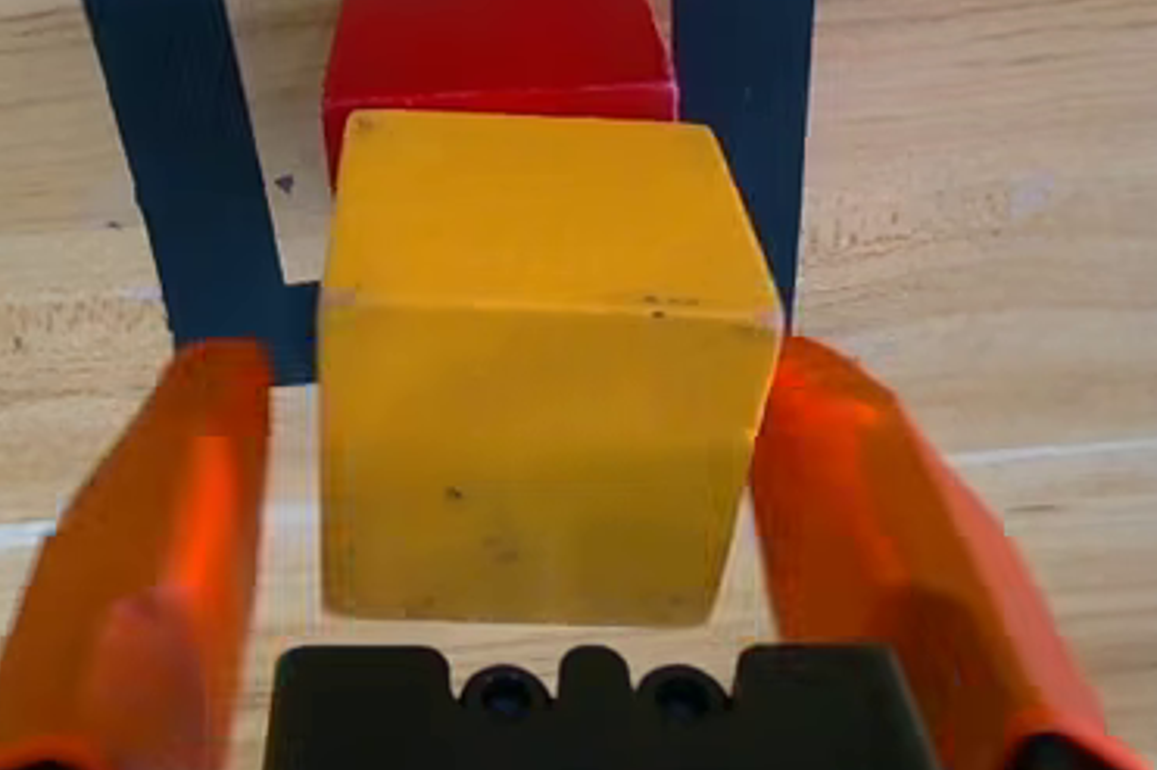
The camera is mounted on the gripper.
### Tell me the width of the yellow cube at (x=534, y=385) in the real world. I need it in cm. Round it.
4

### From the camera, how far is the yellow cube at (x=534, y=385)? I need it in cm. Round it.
11

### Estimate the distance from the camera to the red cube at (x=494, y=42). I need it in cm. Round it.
15

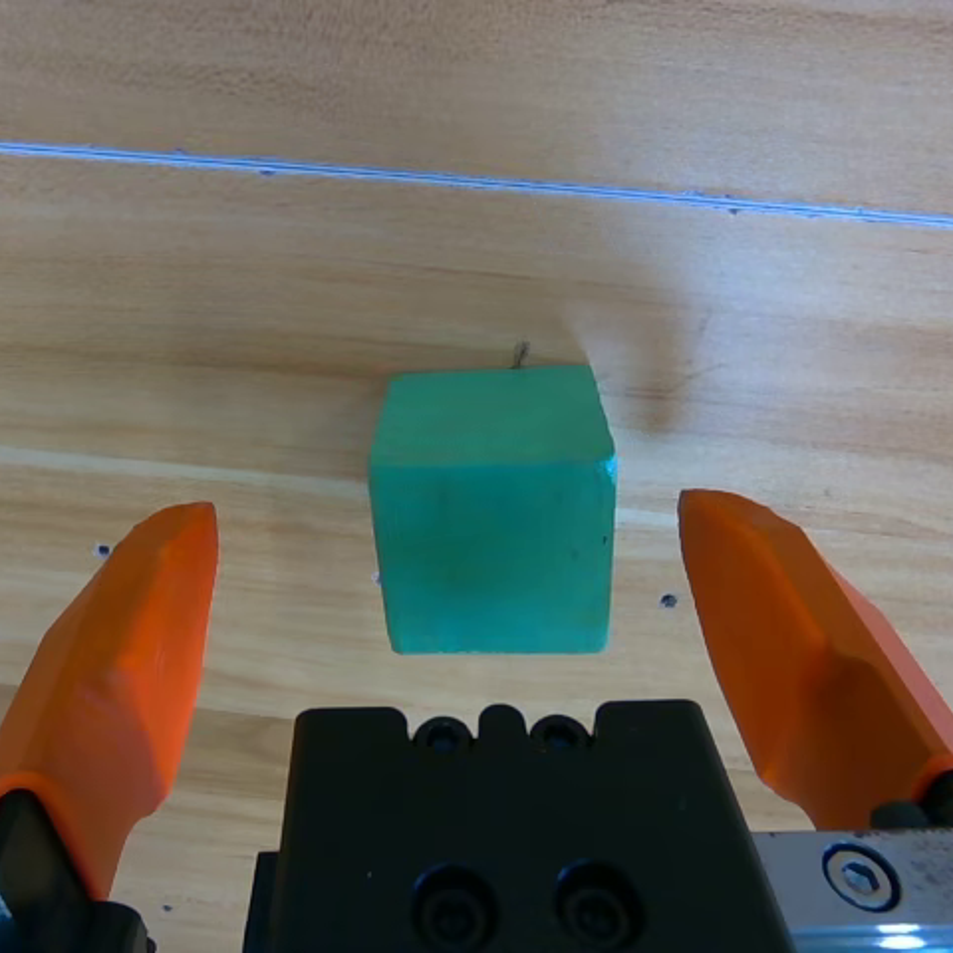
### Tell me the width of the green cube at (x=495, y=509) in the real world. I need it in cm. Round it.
4

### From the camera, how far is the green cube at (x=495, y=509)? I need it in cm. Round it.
13

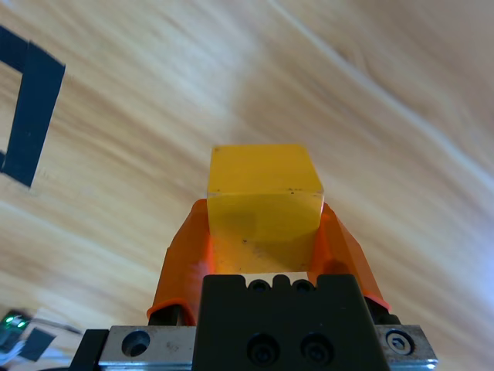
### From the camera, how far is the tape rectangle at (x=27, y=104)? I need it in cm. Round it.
18

